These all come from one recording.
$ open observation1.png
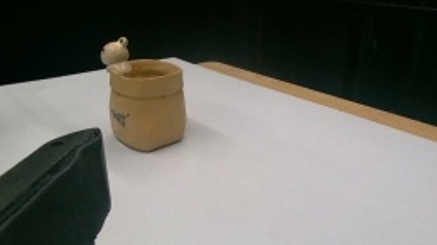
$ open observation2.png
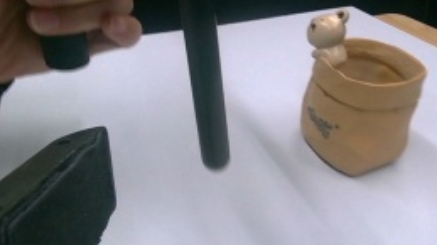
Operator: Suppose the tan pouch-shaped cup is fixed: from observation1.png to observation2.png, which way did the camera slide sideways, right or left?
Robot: left
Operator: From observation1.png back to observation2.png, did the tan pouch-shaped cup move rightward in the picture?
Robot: yes
